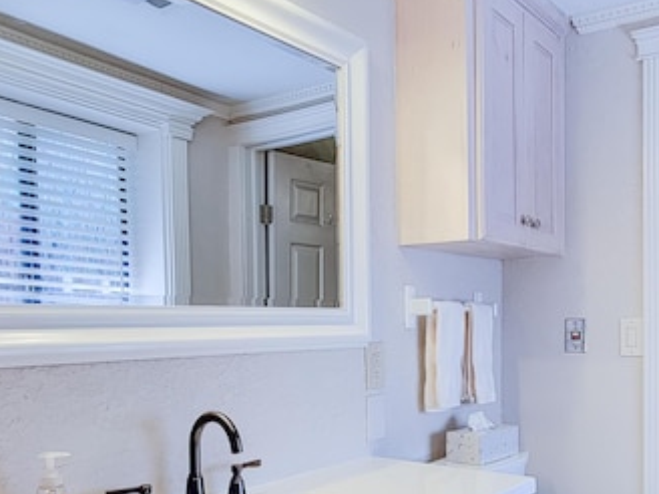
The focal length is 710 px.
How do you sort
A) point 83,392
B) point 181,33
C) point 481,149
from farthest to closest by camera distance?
1. point 481,149
2. point 181,33
3. point 83,392

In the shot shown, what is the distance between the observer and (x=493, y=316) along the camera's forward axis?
7.74ft

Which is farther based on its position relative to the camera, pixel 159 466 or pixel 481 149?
pixel 481 149

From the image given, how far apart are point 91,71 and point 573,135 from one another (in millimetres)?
1575

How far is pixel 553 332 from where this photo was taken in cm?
236

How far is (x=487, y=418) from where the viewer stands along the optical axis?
2315mm

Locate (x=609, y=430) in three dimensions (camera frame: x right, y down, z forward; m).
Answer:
(0.93, 0.61, 2.20)

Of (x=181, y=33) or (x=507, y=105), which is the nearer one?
(x=181, y=33)

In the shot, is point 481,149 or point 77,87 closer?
point 77,87

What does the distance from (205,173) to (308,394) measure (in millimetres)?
559

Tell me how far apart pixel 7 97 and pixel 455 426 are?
1.50 m

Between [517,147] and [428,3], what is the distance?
1.52 ft

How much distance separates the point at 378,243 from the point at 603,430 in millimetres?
1023

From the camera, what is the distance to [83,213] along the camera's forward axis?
4.49 ft

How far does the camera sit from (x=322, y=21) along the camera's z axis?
182cm

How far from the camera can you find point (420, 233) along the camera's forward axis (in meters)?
1.96

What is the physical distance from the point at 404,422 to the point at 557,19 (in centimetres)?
140

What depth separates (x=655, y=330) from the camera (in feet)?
6.98

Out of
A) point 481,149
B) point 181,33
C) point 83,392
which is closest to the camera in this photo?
point 83,392

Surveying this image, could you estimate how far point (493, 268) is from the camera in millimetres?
2420

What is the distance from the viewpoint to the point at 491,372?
2260 millimetres

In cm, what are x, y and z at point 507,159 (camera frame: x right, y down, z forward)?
(51, -25, 201)

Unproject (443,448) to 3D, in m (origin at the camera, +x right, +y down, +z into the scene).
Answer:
(0.35, 0.62, 2.11)
